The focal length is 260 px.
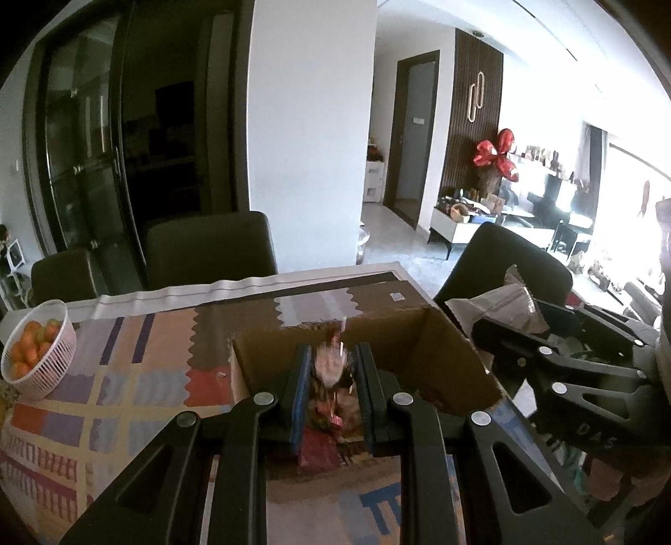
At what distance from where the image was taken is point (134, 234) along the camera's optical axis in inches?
46.61

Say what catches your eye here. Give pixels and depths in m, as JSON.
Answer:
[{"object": "small pink snack", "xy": [331, 369], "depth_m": 0.114}, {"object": "desk", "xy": [139, 377], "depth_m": 0.328}, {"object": "cardboard box", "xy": [440, 356], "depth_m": 0.286}]

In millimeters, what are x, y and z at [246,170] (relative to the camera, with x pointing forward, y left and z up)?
(1110, 413, 551)

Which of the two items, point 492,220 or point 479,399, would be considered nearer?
point 479,399

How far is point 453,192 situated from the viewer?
7.517 feet

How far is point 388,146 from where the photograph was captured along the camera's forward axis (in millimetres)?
3079

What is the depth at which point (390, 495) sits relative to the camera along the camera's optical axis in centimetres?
23.0

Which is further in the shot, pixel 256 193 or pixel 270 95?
pixel 256 193

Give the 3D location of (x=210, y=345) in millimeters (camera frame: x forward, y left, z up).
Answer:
(413, 217, -107)

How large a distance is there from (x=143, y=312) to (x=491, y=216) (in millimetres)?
2707

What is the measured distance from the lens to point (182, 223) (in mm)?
608

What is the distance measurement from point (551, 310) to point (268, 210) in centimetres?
129.6

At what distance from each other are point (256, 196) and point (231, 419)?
50.48 inches

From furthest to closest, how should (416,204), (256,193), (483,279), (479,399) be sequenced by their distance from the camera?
(416,204)
(256,193)
(483,279)
(479,399)

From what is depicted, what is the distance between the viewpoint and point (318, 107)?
1.020 m

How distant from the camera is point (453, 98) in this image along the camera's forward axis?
67.78 inches

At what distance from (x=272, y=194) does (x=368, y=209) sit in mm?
2295

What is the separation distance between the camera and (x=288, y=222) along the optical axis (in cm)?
133.4
